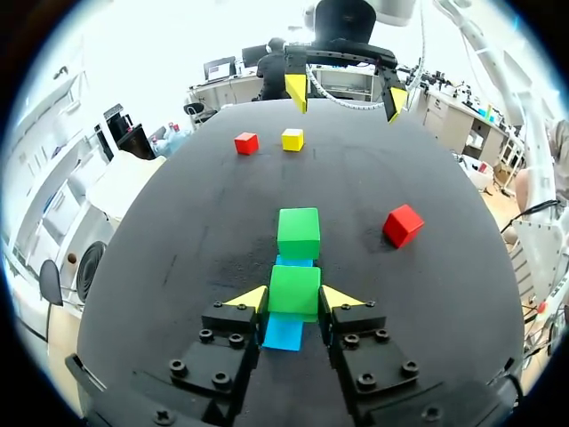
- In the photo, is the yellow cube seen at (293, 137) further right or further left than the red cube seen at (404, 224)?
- Left.
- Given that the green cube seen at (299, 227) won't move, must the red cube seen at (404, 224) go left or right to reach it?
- Left.
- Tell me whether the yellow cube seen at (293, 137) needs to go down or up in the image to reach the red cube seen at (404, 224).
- Down.
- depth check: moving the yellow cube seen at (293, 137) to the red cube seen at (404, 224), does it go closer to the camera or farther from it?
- Closer.
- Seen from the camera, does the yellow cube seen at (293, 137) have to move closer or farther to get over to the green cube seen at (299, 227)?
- Closer.
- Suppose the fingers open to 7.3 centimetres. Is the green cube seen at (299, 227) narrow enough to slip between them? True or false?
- True.
